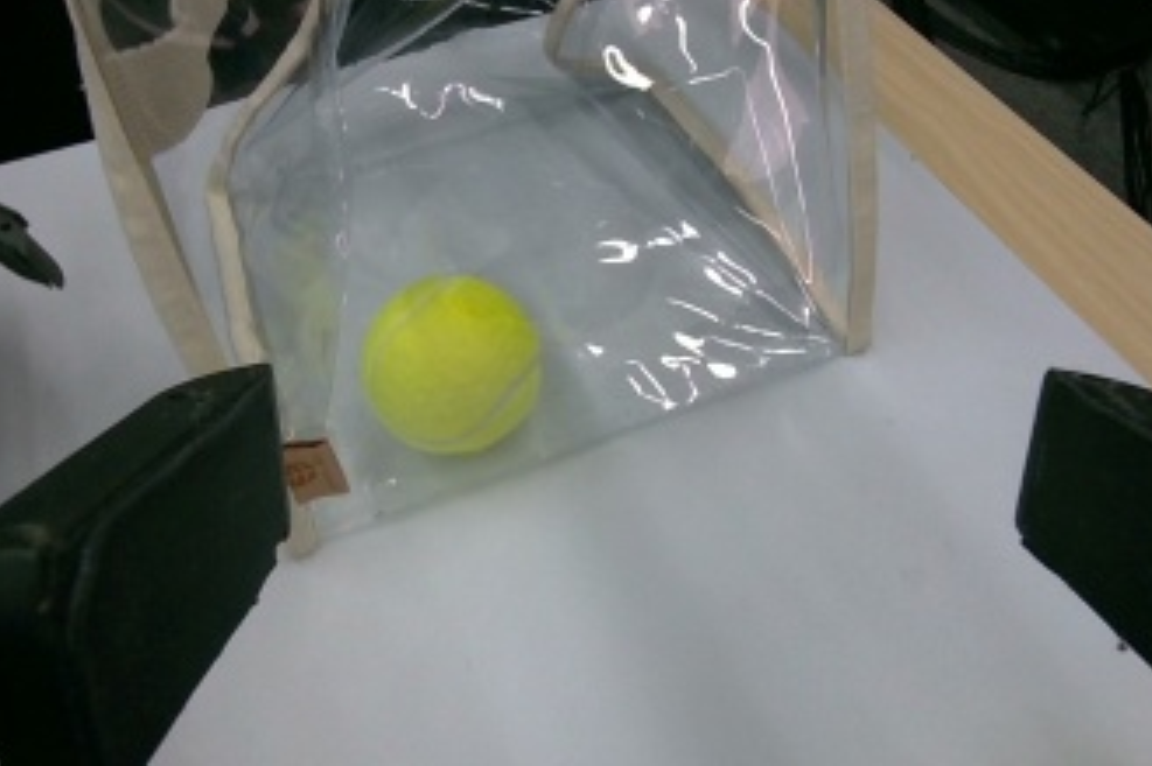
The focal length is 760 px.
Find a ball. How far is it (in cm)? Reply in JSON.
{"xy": [449, 362], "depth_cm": 25.8}
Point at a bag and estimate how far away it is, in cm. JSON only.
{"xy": [547, 190], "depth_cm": 38.7}
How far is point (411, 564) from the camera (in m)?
0.279
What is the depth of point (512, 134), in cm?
41.0
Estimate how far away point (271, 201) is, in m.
0.378
